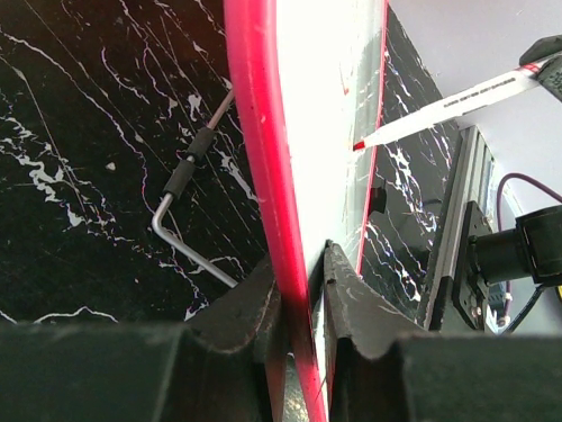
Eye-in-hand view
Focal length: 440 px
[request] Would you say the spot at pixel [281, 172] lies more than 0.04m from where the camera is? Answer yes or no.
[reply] yes
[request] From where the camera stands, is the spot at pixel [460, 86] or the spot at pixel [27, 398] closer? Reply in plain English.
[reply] The spot at pixel [27, 398] is nearer the lens.
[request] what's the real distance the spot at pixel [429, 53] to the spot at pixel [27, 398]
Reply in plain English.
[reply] They're about 0.774m apart.
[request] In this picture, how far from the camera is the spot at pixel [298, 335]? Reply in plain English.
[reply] Its depth is about 0.111m.
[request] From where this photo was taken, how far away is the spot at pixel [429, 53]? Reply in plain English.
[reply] I'd say 0.705m.
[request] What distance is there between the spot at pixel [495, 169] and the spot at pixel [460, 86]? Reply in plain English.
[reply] Just about 0.167m.
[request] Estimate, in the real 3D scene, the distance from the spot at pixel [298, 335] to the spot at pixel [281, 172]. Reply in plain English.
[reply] Looks like 0.053m.
